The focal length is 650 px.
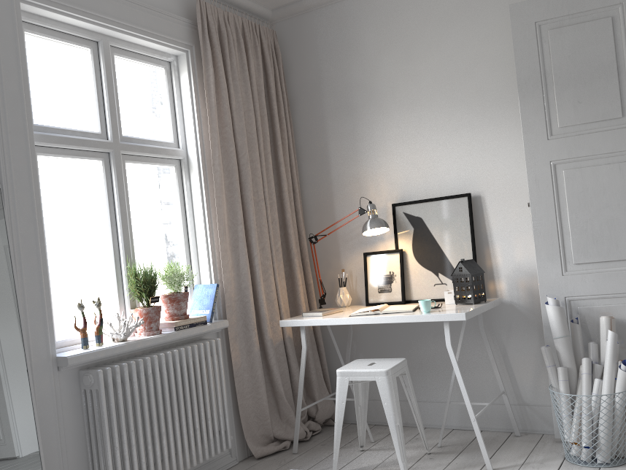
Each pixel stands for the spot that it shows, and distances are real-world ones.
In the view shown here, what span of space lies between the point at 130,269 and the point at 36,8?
1.25m

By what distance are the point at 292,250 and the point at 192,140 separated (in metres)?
0.94

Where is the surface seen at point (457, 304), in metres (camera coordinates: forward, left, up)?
(3.54, -0.79, -0.38)

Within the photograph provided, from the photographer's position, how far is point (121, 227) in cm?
323

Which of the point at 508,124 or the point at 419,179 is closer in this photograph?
the point at 508,124

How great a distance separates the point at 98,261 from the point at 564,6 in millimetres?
2702

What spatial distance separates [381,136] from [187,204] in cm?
129

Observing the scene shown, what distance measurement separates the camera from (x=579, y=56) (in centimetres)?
337

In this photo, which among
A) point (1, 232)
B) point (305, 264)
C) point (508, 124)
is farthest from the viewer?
point (305, 264)

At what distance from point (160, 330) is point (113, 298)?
0.93 ft

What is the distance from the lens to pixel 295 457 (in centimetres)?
364

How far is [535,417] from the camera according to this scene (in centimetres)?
364

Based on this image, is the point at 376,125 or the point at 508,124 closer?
the point at 508,124

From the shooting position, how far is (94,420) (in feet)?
9.22

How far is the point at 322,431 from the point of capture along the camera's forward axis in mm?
4109

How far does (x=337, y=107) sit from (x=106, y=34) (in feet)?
5.06

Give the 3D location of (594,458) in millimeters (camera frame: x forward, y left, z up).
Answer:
(3140, -1368, -1088)

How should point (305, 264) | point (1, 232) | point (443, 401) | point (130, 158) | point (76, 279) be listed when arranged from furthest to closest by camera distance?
point (305, 264), point (443, 401), point (130, 158), point (76, 279), point (1, 232)

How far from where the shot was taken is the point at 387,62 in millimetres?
4031

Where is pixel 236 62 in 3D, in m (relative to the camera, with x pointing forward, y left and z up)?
(3.87, 0.46, 1.03)

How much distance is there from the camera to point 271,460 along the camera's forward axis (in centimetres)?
362

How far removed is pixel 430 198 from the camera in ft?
12.8

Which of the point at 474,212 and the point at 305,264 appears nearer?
the point at 474,212
